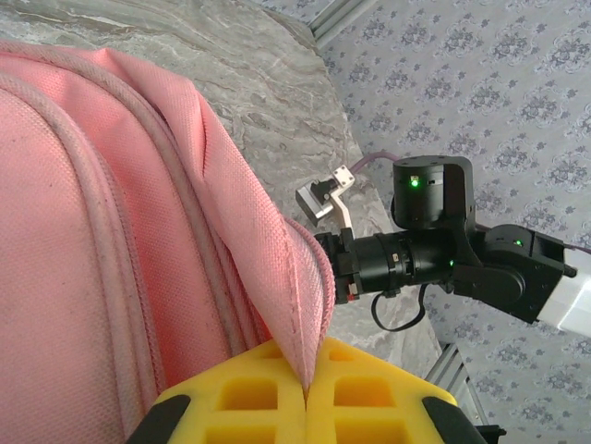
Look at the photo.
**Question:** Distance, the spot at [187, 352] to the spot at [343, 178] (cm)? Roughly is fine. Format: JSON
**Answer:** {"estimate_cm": 29}

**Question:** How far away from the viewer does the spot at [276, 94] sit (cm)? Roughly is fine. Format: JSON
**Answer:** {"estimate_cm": 58}

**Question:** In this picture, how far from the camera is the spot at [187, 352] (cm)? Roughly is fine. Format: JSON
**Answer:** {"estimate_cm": 10}

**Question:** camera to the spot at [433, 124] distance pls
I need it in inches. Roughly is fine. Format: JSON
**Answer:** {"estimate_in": 28}

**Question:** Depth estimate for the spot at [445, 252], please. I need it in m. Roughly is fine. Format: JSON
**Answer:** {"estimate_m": 0.34}

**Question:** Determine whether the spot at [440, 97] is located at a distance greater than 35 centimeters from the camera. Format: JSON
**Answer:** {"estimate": true}

